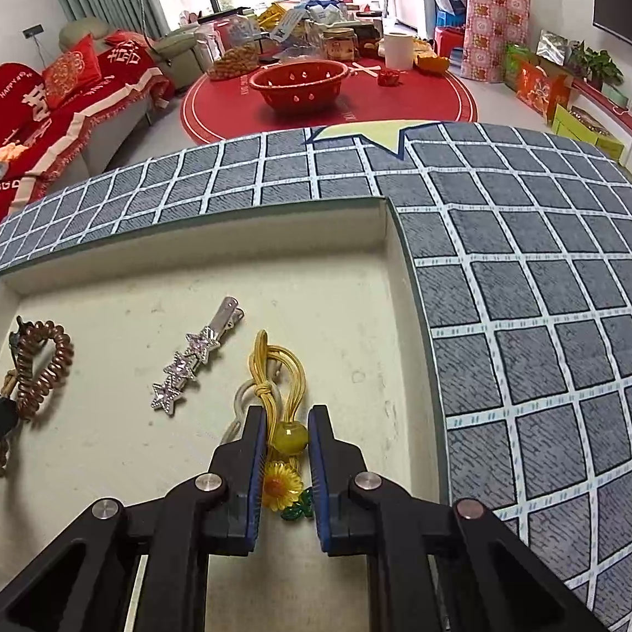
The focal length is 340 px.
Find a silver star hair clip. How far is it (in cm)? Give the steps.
Location: (182, 369)
Edges: (155, 409), (234, 298)
Size in the image = √((234 - 155)² + (409 - 298)²) = 136 px
Real size ≈ 6.4 cm
Depth = focal length × real size / size in the image = 340 × 6.4 / 136 = 16.0 cm
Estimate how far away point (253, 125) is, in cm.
52.5
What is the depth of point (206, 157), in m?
0.268
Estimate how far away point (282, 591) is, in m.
0.101
